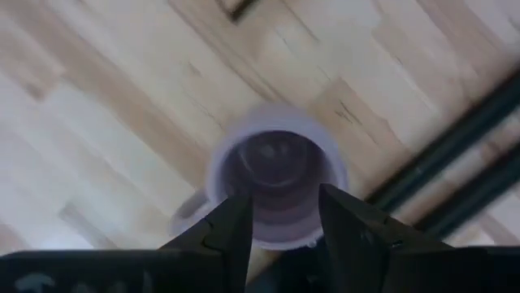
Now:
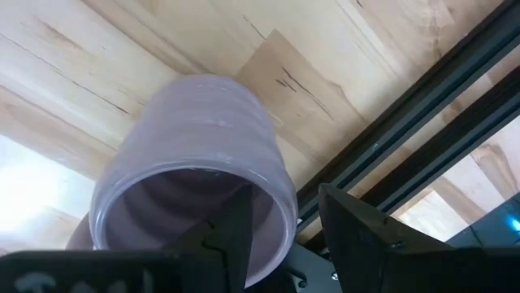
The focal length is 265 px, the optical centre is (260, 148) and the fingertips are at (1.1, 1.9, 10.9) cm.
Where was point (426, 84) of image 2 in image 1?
[460, 126]
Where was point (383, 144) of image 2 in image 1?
[426, 171]
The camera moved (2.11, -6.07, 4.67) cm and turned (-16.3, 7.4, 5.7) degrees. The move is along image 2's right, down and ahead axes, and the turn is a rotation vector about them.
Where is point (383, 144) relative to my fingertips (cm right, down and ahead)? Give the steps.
Match in image 1: (426, 171)
Lens distortion: small
Corrected for the turn = (426, 171) rotated by (16.3, -7.4, -5.7) degrees = (383, 81)
Disparity in y = 81 − 144 = -63 px
Pixels from centre = 81 − 148 = -67 px
Depth = (focal length × move down − pixels from centre × move ahead) ÷ disparity = (265 × (-6.07) − (-67) × 4.67) ÷ (-63) = (-1608.55 − (-312.89)) ÷ (-63) = -1295.66 ÷ (-63) = 20.6 cm
Right of the camera = (x − centre x) × depth ÷ focal length = (383 − 260) × 20.6 ÷ 265 = 9.6 cm
Down from the camera = (y − centre y) × depth ÷ focal length = (144 − 148) × 20.6 ÷ 265 = -0.3 cm
From the fingertips = (right, down, depth) − fingertips = (9.6, -0.3, 20.6) − (1.1, 1.9, 10.9) = (8.5, -2.2, 9.7) cm
Is that point where the fingertips would close? no
